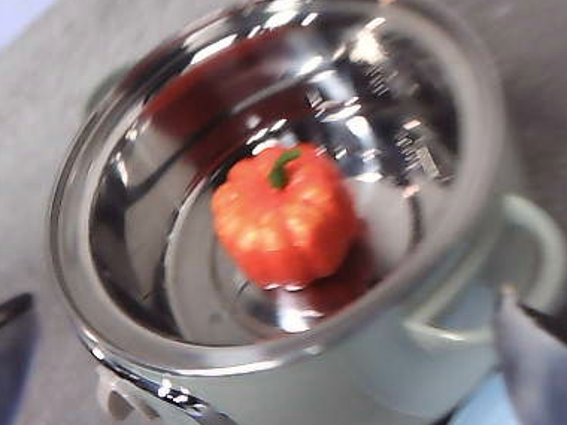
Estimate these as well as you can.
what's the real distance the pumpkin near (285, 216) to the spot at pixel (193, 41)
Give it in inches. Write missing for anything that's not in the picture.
5.1 in.
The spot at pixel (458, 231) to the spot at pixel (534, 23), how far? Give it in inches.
11.1 in.
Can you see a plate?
No.
